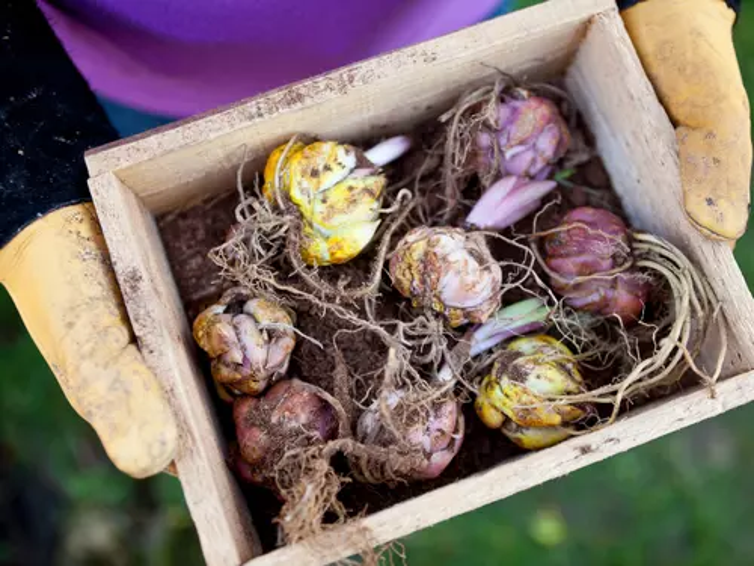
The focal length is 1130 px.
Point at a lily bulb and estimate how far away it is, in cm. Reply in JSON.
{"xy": [332, 193], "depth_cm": 71.3}
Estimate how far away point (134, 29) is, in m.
0.778
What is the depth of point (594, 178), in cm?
79.8
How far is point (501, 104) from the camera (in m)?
0.756
